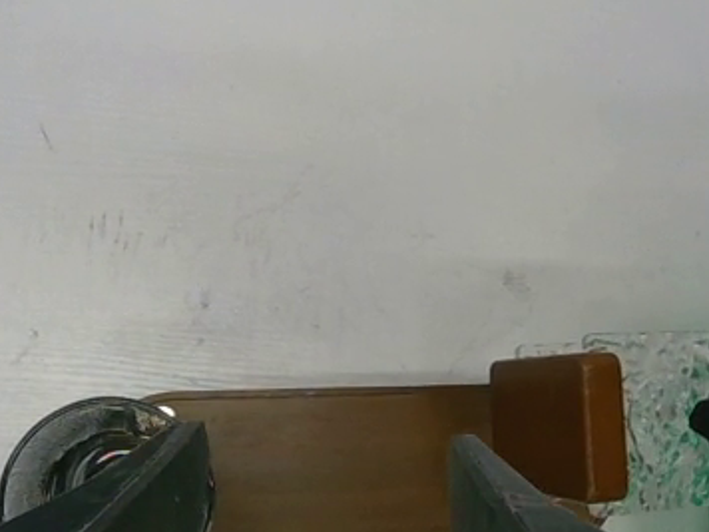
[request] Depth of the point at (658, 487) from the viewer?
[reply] approximately 31.8 cm
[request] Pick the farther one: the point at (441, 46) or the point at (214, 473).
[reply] the point at (441, 46)
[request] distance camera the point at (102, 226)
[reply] approximately 45.8 cm
